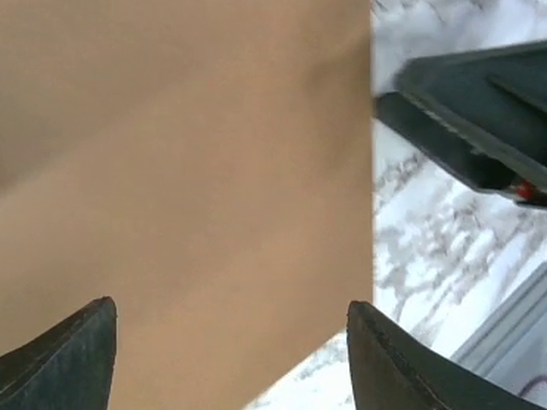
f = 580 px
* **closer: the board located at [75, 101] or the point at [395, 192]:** The board located at [75, 101]
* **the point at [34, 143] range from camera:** 19 centimeters
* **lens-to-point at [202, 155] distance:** 24 centimeters
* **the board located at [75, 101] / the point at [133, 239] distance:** 6 centimeters
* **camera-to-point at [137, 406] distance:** 26 centimeters
